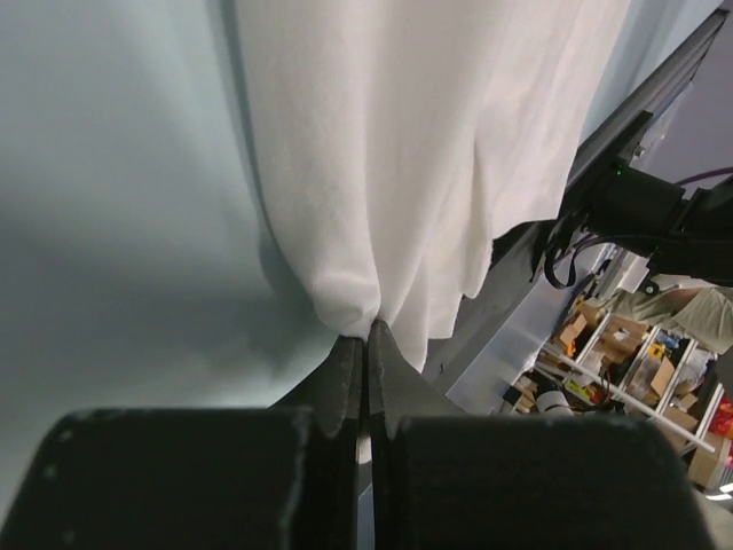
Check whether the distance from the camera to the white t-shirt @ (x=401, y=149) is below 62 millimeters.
no
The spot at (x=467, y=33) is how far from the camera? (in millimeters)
119
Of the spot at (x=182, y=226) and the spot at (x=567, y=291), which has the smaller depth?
spot at (x=182, y=226)
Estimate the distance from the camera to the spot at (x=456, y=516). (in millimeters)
30
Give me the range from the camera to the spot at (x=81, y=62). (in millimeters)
61
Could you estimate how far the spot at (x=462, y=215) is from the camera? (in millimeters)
179
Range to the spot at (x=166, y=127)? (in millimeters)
75
